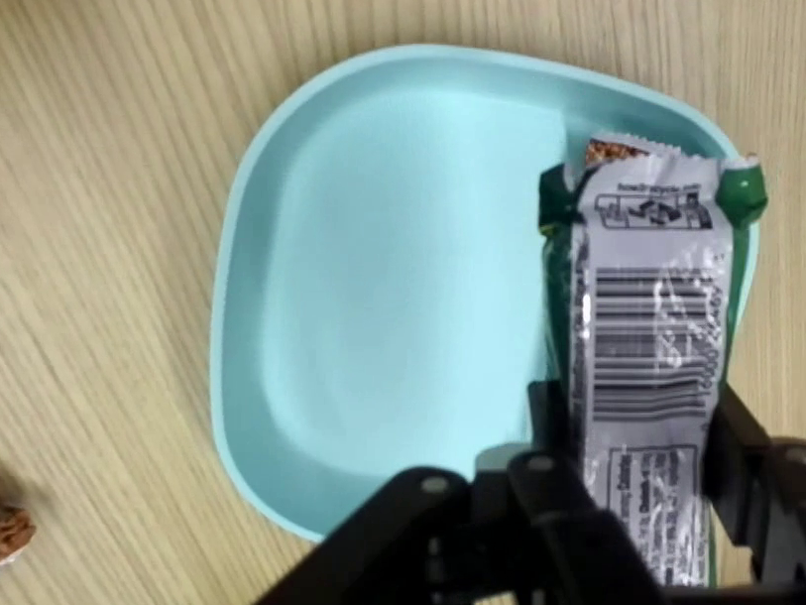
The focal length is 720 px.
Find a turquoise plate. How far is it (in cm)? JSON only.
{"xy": [401, 278], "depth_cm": 26.3}
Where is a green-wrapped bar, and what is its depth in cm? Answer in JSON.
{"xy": [648, 317], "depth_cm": 14.5}
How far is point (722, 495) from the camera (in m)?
0.148
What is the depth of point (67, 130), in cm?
21.6
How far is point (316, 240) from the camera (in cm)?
24.9
